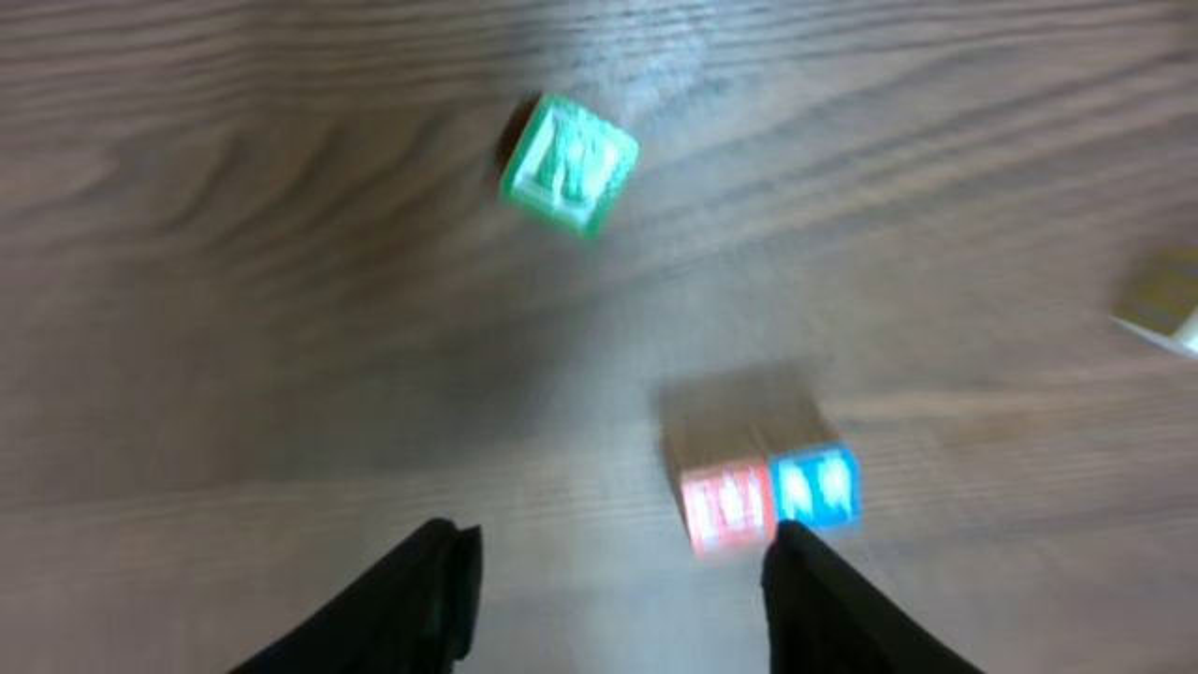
> Suppose you tipped the photo onto its side so its top edge faced right. Which of the blue cube seen at <817, 485> or the pale cube seen at <1167, 298> would sit nearer the right edge?
the pale cube
> If the gripper drifted off the pale cube seen at <1167, 298> and ended up over the red cube seen at <727, 506>, which way did it drift, left or right?
left
> To keep a tool well away from the blue cube seen at <817, 485>, on which side of the pale cube seen at <1167, 298> should it wait, right or left in the image?
right
> A vertical line starts at the photo's centre and slides sideways. To cross the blue cube seen at <817, 485> before reaching a side edge, which way should it slide, left or right?
right
